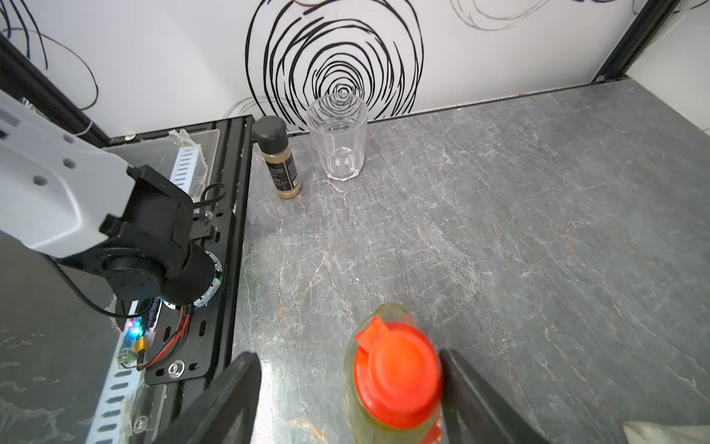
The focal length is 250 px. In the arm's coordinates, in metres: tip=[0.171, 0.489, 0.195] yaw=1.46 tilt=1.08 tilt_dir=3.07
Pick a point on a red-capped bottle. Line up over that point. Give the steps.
Red-capped bottle: at (393, 366)
Where the gripper would land: (349, 362)
Error right in the image: about 0.015 m
Error up in the image: about -0.004 m
Image right, in the arm's axes = (cos(yaw), sin(yaw)) = (cos(1.46), sin(1.46)) = (0.111, 0.994)
Image up, in the arm's axes = (-sin(yaw), cos(yaw)) = (-0.994, 0.111)
Move = error right * image right + error up * image up = 0.015 * (0.111, 0.994) + (-0.004) * (-0.994, 0.111) = (0.006, 0.014) m
Goal = tip + move = (0.171, 0.489) + (0.006, 0.014) = (0.177, 0.503) m
Length of the move = sqrt(0.006^2 + 0.014^2) = 0.015 m
Lined up already (within 0.02 m)? 0.015 < 0.02, so yes
